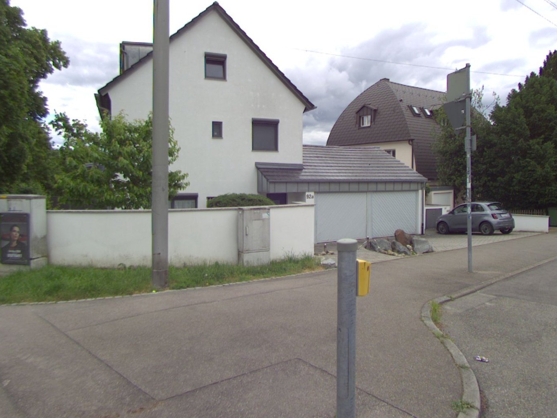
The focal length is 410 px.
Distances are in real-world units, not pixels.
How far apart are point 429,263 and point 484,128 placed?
2023cm

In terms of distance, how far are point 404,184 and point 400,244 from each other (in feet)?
31.0

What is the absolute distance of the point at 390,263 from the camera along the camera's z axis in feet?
28.9

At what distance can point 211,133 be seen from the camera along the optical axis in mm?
16299

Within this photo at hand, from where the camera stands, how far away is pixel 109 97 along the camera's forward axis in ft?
48.5

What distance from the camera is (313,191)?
17.0 meters

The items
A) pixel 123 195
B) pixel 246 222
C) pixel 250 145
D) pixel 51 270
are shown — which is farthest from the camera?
pixel 250 145

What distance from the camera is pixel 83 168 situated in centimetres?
1003

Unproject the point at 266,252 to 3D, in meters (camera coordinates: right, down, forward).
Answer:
(-0.23, 0.84, 8.28)

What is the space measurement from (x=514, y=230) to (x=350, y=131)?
55.5 ft

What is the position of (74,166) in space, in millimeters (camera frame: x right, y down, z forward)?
(-5266, -1044, 10548)

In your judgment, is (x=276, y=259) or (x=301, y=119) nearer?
(x=276, y=259)

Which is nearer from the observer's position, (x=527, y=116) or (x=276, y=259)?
(x=276, y=259)

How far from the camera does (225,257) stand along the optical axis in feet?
27.4

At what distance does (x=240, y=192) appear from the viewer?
49.9ft

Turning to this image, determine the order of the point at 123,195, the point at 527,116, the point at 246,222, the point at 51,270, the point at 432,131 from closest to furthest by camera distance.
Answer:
the point at 51,270 → the point at 246,222 → the point at 123,195 → the point at 527,116 → the point at 432,131

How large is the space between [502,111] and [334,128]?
1477 cm

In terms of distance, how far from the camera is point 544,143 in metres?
21.5

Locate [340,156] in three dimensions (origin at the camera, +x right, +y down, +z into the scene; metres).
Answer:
(3.10, -2.53, 20.32)

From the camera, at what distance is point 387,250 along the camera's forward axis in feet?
35.4

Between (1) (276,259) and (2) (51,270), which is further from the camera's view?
(1) (276,259)

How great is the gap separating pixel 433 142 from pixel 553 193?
294 inches

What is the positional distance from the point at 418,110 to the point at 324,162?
1495 centimetres
